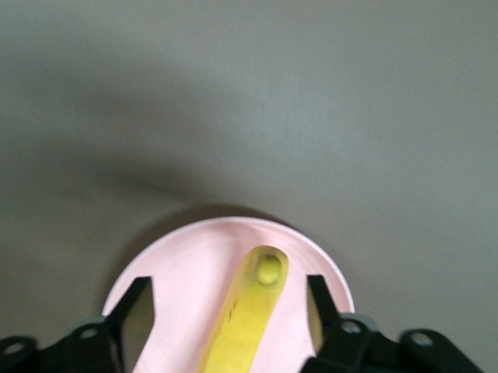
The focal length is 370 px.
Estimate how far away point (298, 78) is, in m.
0.279
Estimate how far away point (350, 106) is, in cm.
28.7
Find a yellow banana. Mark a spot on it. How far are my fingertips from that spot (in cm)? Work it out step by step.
Where the fingertips would meet: at (230, 293), depth: about 16.4 cm
Yellow banana: at (257, 285), depth: about 24.8 cm
Ahead = object depth - fingertip depth = 24.8 - 16.4 = 8.4 cm
Right of the fingertips: about 1.3 cm
Down from the fingertips: about 2.5 cm
Distance = sqrt(ahead^2 + right^2 + down^2) = sqrt(8.4^2 + 1.3^2 + 2.5^2) = 8.9 cm
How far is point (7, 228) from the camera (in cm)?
27.0
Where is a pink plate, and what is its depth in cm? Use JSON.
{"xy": [191, 262], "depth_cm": 27.9}
